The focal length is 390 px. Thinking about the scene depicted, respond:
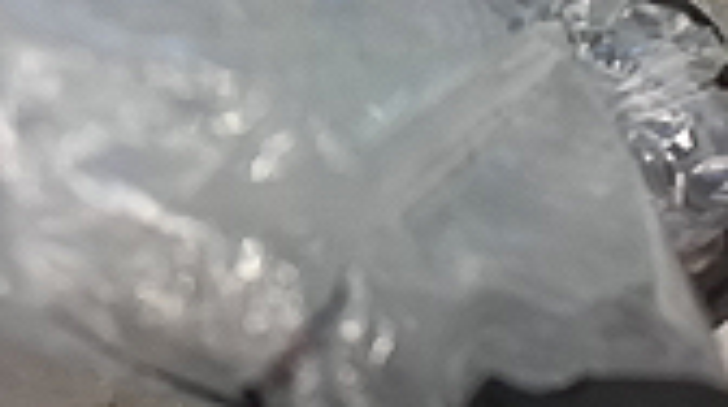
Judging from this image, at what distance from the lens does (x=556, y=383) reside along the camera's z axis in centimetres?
7.7

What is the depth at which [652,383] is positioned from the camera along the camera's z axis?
0.07 metres

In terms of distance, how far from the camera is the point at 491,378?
0.256 feet
